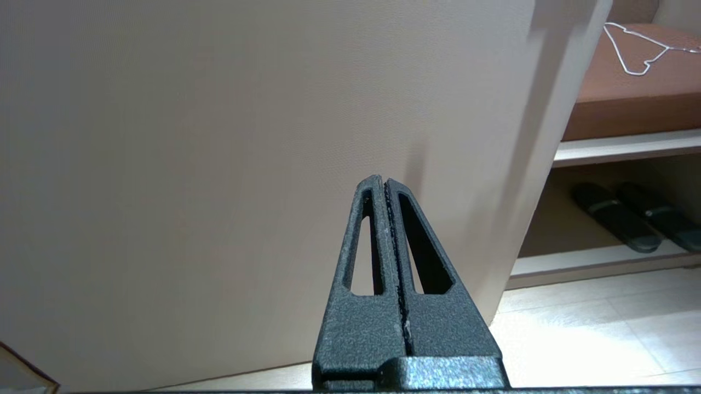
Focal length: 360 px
Q1. Between the surface at (129, 247) and the surface at (625, 343), which is nearer the lens?
A1. the surface at (129, 247)

Q2. Roughly how far is the surface at (388, 82) from the surface at (129, 247) in the actual scene?
A2. 447 millimeters

Q3. depth of the surface at (459, 92)
A3. 458 millimeters

